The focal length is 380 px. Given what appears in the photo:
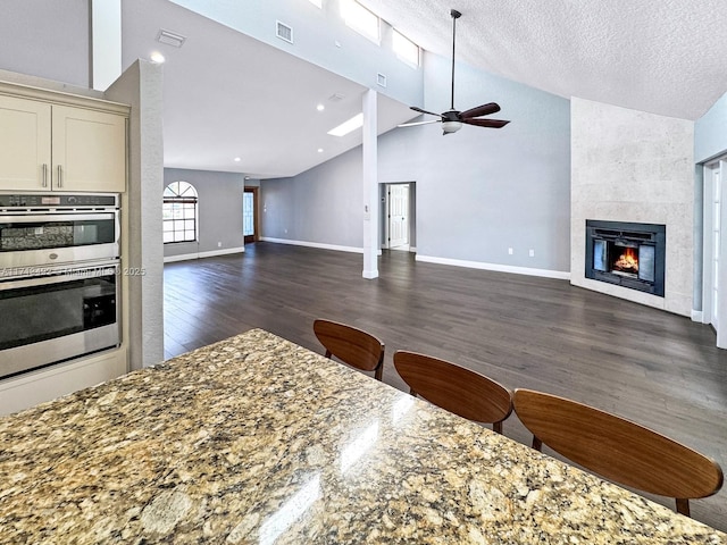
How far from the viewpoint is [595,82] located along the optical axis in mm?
4352

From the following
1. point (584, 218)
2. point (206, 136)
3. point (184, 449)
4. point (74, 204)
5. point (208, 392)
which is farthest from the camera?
point (206, 136)

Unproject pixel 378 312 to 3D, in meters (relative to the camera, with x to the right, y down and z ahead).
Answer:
(0.20, 0.53, 4.93)

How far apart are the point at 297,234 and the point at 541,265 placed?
7792 mm

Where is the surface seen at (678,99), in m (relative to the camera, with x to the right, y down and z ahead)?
(3.17, -1.74, 3.79)

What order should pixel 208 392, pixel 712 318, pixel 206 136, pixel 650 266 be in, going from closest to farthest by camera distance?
pixel 208 392 < pixel 712 318 < pixel 650 266 < pixel 206 136

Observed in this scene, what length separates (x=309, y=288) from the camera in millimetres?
6316

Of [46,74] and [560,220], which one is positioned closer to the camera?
[46,74]

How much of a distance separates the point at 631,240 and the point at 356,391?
18.7 ft

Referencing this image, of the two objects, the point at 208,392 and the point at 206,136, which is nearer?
the point at 208,392

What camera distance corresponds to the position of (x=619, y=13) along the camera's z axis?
2.64 metres

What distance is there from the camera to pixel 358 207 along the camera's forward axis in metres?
10.5

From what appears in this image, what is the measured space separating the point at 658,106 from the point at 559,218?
288 centimetres

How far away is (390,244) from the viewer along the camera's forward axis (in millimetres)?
11203

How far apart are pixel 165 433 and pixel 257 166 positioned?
10245 millimetres

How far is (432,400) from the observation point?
142 cm

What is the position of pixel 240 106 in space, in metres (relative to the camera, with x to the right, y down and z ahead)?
(-2.09, -2.82, 6.39)

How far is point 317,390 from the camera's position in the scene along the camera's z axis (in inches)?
43.8

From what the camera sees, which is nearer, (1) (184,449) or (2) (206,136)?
(1) (184,449)

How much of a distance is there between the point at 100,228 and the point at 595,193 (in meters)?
6.32

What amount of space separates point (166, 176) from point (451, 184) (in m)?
6.93

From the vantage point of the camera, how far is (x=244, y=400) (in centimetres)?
104

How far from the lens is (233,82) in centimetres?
561
